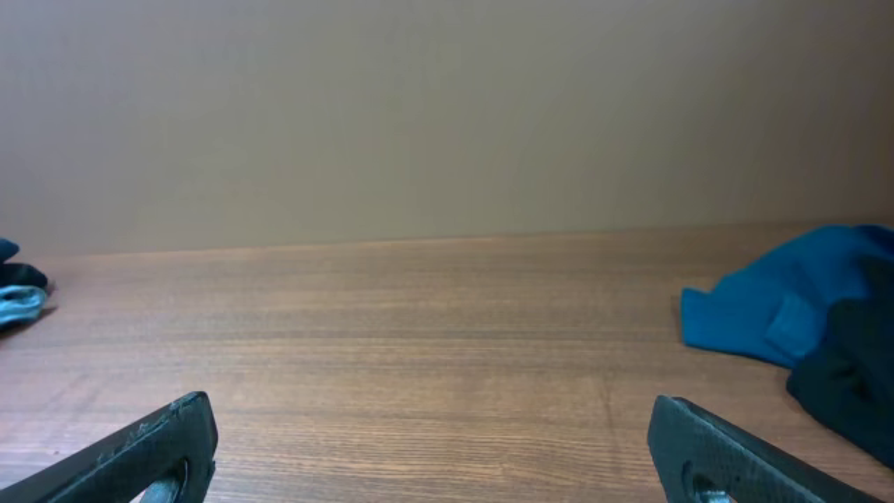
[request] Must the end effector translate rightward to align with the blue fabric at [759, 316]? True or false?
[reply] true
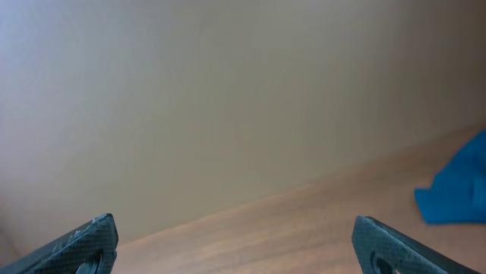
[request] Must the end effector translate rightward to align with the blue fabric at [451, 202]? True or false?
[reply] true
